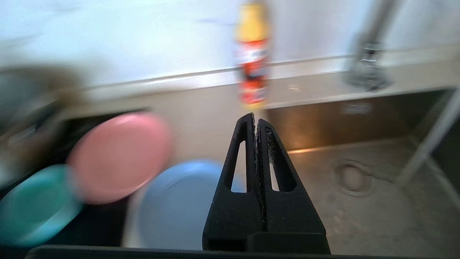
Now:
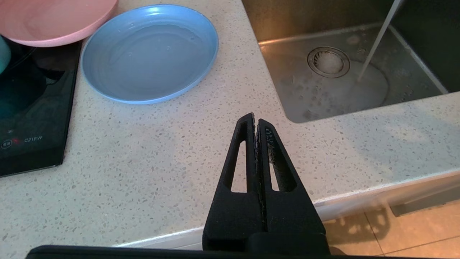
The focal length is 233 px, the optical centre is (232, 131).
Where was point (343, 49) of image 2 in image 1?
[368, 165]
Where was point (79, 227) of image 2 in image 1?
out of view
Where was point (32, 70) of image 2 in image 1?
[96, 215]
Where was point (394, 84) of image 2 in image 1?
[421, 210]
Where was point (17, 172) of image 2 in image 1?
out of view
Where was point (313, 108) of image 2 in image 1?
[338, 231]
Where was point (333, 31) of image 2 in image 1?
[357, 143]
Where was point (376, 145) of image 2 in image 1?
out of view
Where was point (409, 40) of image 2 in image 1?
[435, 158]
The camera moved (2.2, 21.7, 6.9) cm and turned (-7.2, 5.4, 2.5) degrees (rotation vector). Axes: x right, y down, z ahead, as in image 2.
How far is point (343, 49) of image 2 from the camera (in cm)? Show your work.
Match in image 1: (368, 165)
Lens distortion: small
With the camera's turn undone = (368, 165) rotated by (7.2, -5.4, -2.5) degrees = (340, 129)
Shift in y = 129 - 49 = 80 px
Pixels from centre = 129 - 131 = -2 px
Depth = (focal length · move down - pixels from centre · move ahead) / shift = (233 · 21.7 - (-2) · 6.9) / 80 = (5056.1 - (-13.8)) / 80 = 5069.9 / 80 = 63.4 cm
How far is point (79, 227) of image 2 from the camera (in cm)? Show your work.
Match in image 1: out of view, so can't triangulate
Depth by eye ≈ 25.2 cm
